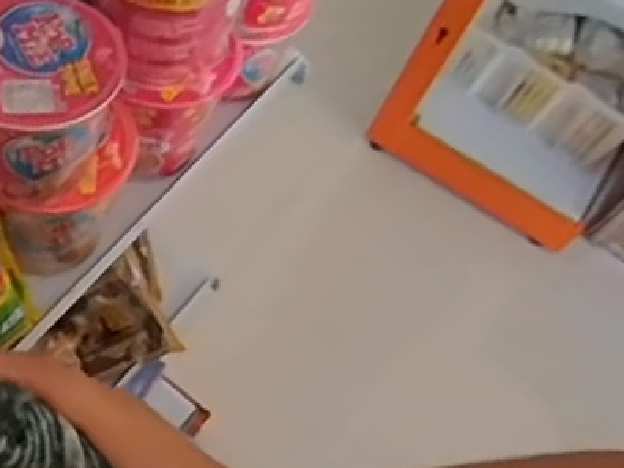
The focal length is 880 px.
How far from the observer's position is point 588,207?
1.800 m

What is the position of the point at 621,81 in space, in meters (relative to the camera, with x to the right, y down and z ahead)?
(0.526, -0.287, 1.807)

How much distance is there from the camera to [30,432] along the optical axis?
1.041 feet

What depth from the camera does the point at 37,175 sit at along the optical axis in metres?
0.450

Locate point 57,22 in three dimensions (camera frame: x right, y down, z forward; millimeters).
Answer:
(-134, -112, 451)

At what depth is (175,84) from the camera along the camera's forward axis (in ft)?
1.811

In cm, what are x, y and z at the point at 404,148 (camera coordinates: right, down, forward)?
(15.6, -16.7, 179.4)

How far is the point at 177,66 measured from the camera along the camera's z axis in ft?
1.751

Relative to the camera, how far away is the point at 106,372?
960 mm

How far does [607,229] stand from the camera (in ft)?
5.911

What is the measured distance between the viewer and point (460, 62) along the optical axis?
1.729m

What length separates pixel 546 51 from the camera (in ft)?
6.158
